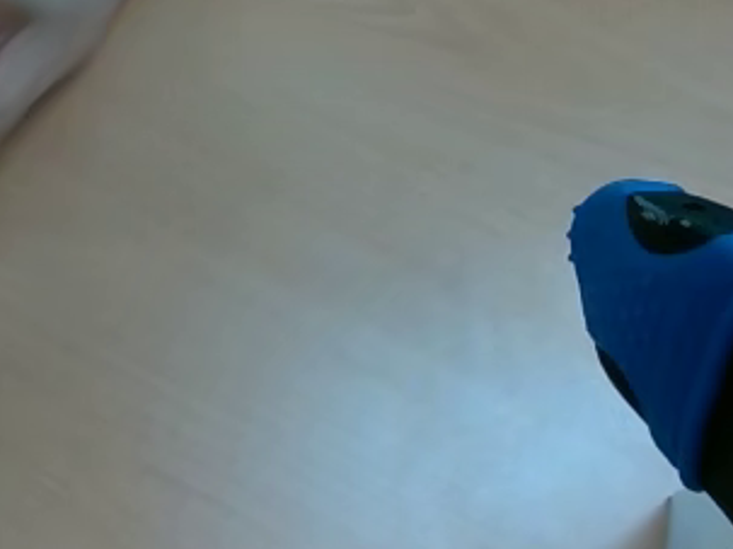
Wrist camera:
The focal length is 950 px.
> Estimate how far from the lens the point at (47, 163) is. [m]
0.346 m
> Tell me the distance from the viewpoint to the point at (269, 124). [m]
0.376 m
> The point at (293, 521) or the point at (131, 117), which one's closer?
the point at (293, 521)
> How long would a straight line from the point at (605, 472) to the point at (576, 337) be, in m?
0.050 m
> Can you tell if the point at (605, 472) is more than 0.8 m away from the camera? Yes or no?
no
> What distance is there between the point at (269, 124) and the point at (47, 163), in m?
0.089 m
> how far away is the point at (429, 320) from the point at (293, 521)
[m]
0.089 m
> the depth at the point at (429, 320), in m?
0.353 m
